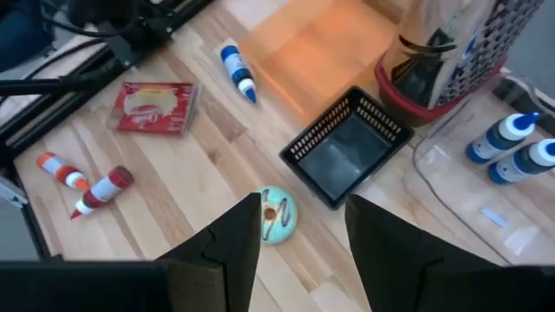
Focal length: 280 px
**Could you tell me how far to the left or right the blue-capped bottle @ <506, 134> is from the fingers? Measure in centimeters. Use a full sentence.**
The lateral shift required before the jaws line up with the blue-capped bottle @ <506, 134> is 24.9 cm to the right.

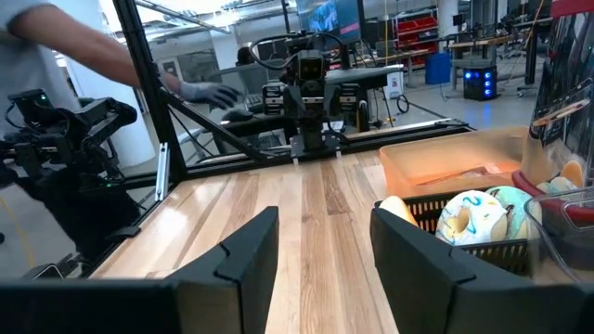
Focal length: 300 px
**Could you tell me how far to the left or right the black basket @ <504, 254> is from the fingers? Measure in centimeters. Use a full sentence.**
The lateral shift required before the jaws line up with the black basket @ <504, 254> is 18.3 cm to the right.

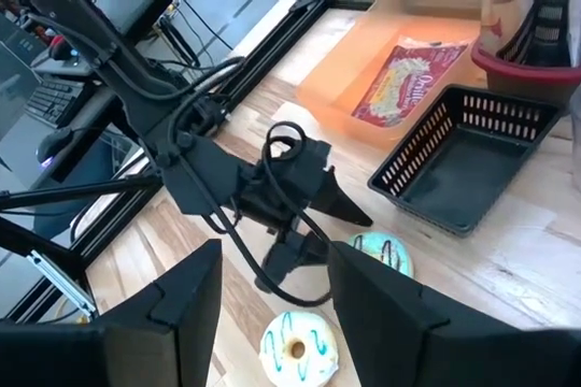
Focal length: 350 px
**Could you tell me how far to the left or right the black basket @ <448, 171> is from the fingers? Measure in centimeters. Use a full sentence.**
The lateral shift required before the jaws line up with the black basket @ <448, 171> is 22.4 cm to the right.

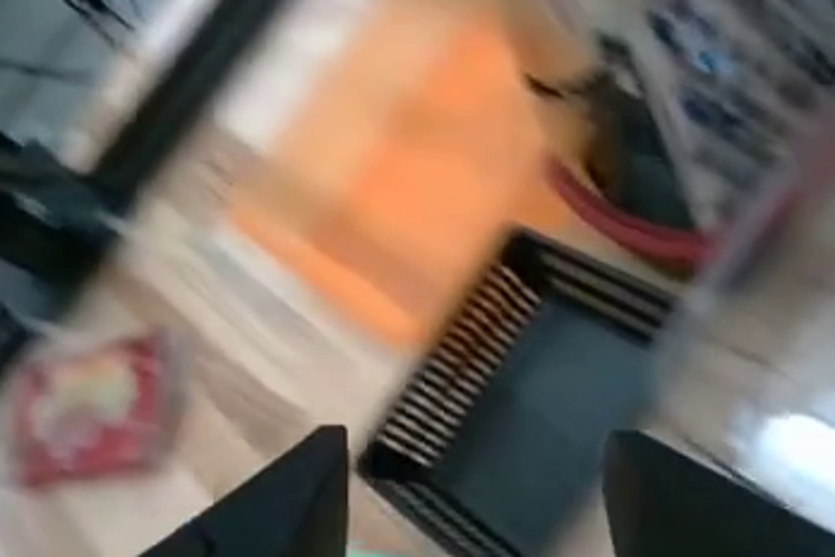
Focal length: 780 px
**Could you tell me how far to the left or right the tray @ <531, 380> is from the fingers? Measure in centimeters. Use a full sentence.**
The lateral shift required before the jaws line up with the tray @ <531, 380> is 5.8 cm to the right.

